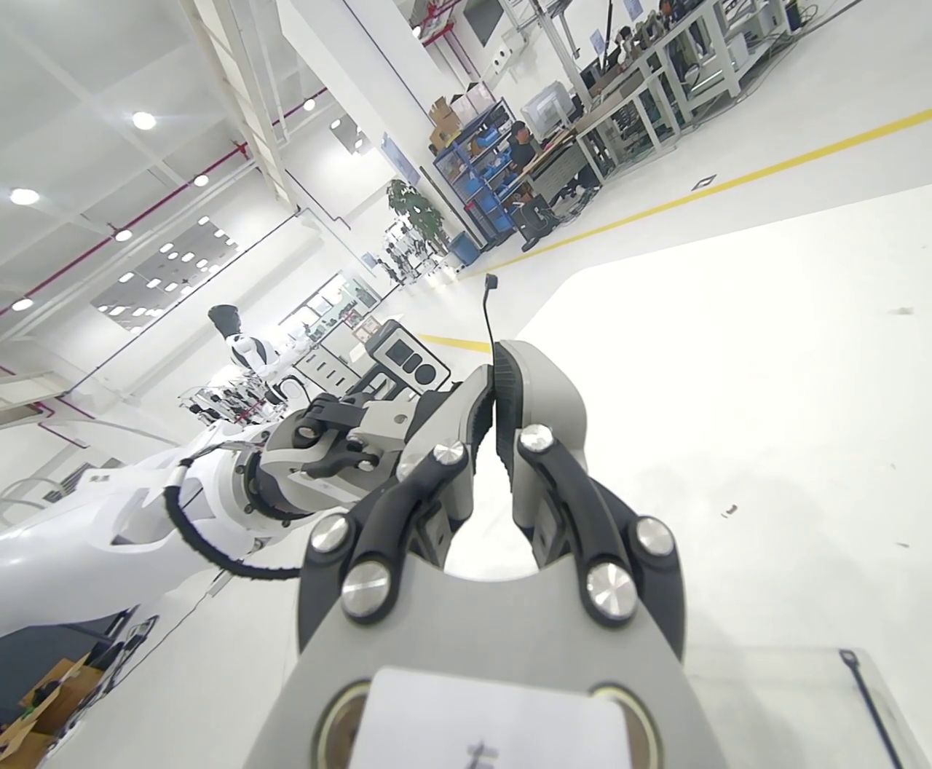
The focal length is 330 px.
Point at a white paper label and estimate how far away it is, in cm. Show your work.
Position in the image: (419, 719)
Opposite edges: (362, 718), (623, 718)
Size in the image = 623 − 362 = 261 px
Real size ≈ 3.5 cm
Depth = focal length × real size / size in the image = 330 × 3.5 / 261 = 4.4 cm
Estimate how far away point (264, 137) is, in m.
5.020
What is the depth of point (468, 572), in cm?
33.6
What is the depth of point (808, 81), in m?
2.220
